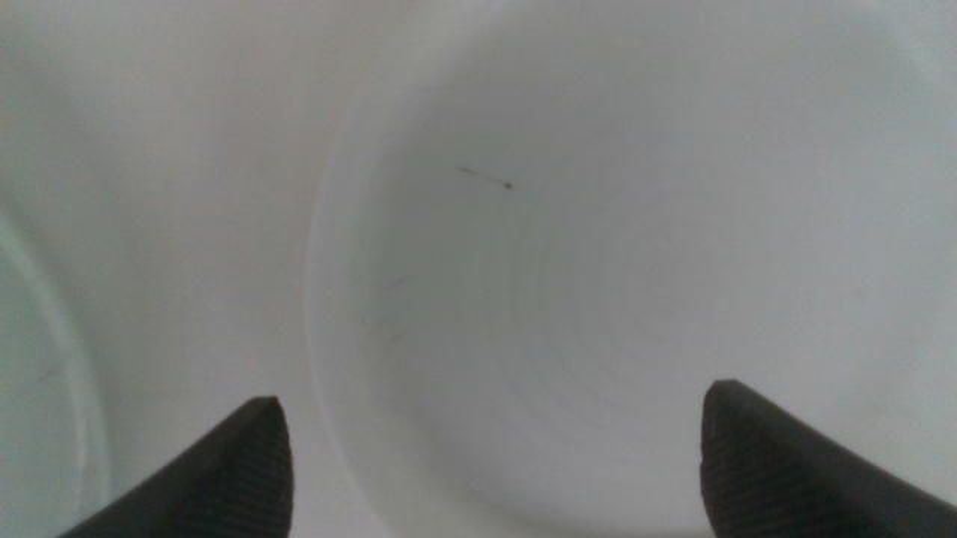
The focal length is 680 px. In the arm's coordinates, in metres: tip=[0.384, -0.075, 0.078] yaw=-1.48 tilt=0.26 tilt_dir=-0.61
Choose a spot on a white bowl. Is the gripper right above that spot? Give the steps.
White bowl: at (628, 284)
Going straight down, the gripper lands at: (463, 347)
Error right in the picture ≈ 0.044 m
Error up in the picture ≈ 0.013 m
Picture right, in the arm's axes = (cos(yaw), sin(yaw)) = (cos(-1.48), sin(-1.48)) = (0.091, -0.996)
Picture up, in the arm's axes = (-sin(yaw), cos(yaw)) = (0.996, 0.091)
Move = error right · picture right + error up · picture up = 0.044 · (0.091, -0.996) + 0.013 · (0.996, 0.091) = (0.017, -0.043) m
Target = tip + move = (0.384, -0.075) + (0.017, -0.043) = (0.401, -0.118) m
Length of the move = √(0.017² + (-0.043)²) = 0.046 m
Lined up (within 0.02 m)? 0.046 ≥ 0.02, so no
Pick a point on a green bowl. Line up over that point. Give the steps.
Green bowl: at (36, 390)
Going straight down, the gripper lands at: (463, 347)
Error right in the picture ≈ -0.099 m
Error up in the picture ≈ -0.001 m
Picture right, in the arm's axes = (cos(yaw), sin(yaw)) = (cos(-1.48), sin(-1.48)) = (0.091, -0.996)
Picture up, in the arm's axes = (-sin(yaw), cos(yaw)) = (0.996, 0.091)
Move = error right · picture right + error up · picture up = -0.099 · (0.091, -0.996) + (-0.001) · (0.996, 0.091) = (-0.010, 0.099) m
Target = tip + move = (0.384, -0.075) + (-0.010, 0.099) = (0.374, 0.024) m
Length of the move = √((-0.010)² + 0.099²) = 0.100 m
Lined up already (within 0.02 m)? 0.100 ≥ 0.02, so no
